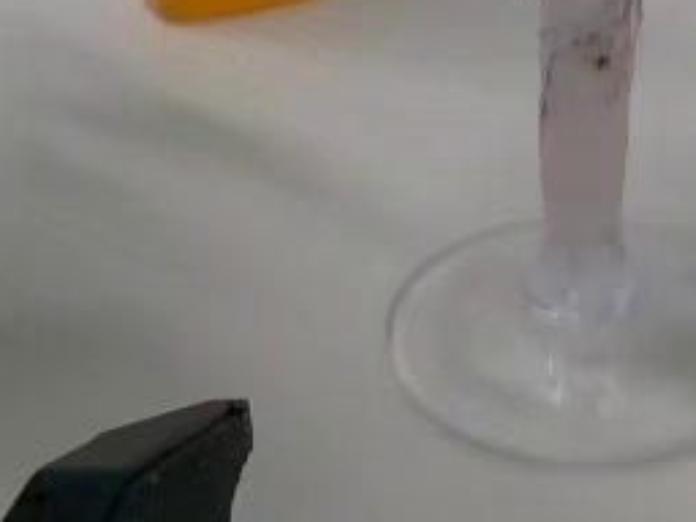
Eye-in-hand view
What depth would a depth sensor at the camera report for point (468,452)? Round it. Somewhere near 6 inches.
Estimate the distance from the camera to point (566,28). Round it. 6 inches.
Is point (232,207) set back farther from the camera than point (25,96)? Answer yes or no. No.
What's the depth of point (352,294) in this frame? Round it. Looks like 8 inches.
Quick one: point (591,123) nearer the lens than point (273,126)? Answer yes or no. Yes.
